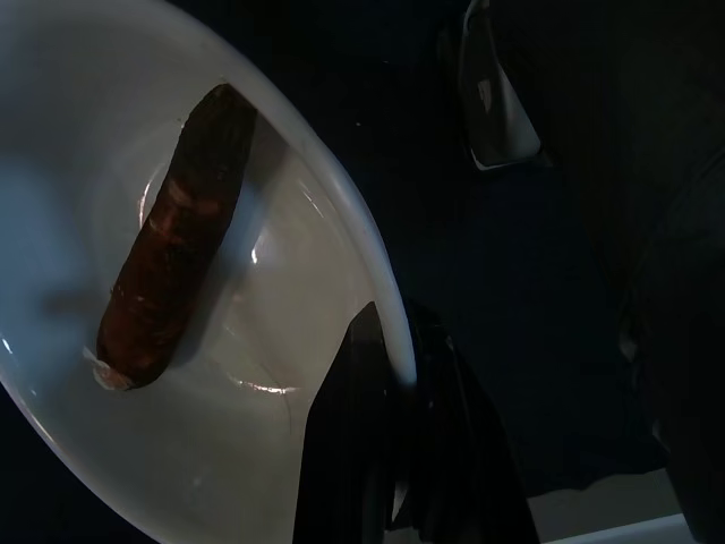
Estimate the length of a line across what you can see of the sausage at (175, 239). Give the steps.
Actual size ≈ 2.0 cm
Edges: (143, 225), (213, 256)
Size in pixels = √((213 − 143)² + (256 − 225)²) = 77 px
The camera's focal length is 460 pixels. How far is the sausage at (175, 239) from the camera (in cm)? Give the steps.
Distance from the camera = focal length × actual size ÷ size in pixels = 460 × 2.0 ÷ 77 = 11.9 cm
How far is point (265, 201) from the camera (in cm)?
12.5
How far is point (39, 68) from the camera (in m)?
0.107
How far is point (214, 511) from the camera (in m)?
0.138
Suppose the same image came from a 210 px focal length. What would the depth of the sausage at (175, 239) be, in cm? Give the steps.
Distance from the camera = focal length × actual size ÷ size in pixels = 210 × 2.0 ÷ 77 = 5.5 cm
